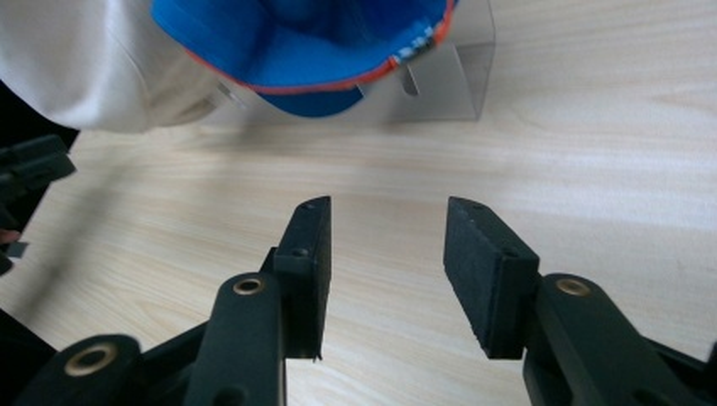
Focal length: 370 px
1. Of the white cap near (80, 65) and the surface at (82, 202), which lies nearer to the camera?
The white cap near (80, 65).
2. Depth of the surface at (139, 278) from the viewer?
33.6 centimeters.
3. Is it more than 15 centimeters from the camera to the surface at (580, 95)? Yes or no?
Yes.
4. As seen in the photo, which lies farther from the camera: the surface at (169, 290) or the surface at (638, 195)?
The surface at (169, 290).
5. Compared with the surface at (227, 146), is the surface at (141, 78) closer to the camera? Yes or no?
Yes.
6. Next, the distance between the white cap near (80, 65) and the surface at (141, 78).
3.0 centimeters.
